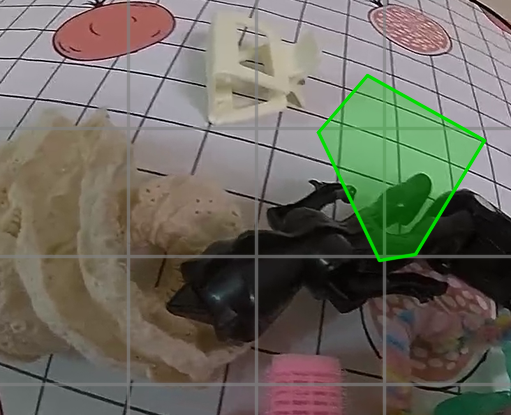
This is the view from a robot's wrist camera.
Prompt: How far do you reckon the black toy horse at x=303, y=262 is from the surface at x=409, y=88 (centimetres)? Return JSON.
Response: {"result_cm": 15.9}

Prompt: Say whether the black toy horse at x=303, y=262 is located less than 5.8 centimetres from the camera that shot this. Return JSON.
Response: {"result": false}

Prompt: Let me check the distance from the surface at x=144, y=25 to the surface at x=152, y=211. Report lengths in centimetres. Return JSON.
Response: {"result_cm": 14.5}

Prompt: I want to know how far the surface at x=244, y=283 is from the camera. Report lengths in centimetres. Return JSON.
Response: {"result_cm": 10.6}

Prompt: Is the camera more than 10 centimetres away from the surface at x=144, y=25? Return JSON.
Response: {"result": true}

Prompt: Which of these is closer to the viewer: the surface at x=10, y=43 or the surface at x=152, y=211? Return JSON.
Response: {"result": "surface at x=152, y=211"}

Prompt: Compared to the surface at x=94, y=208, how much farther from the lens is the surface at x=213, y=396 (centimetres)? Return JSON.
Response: {"result_cm": 2.9}

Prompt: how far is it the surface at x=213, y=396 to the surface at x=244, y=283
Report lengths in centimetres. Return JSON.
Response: {"result_cm": 4.2}

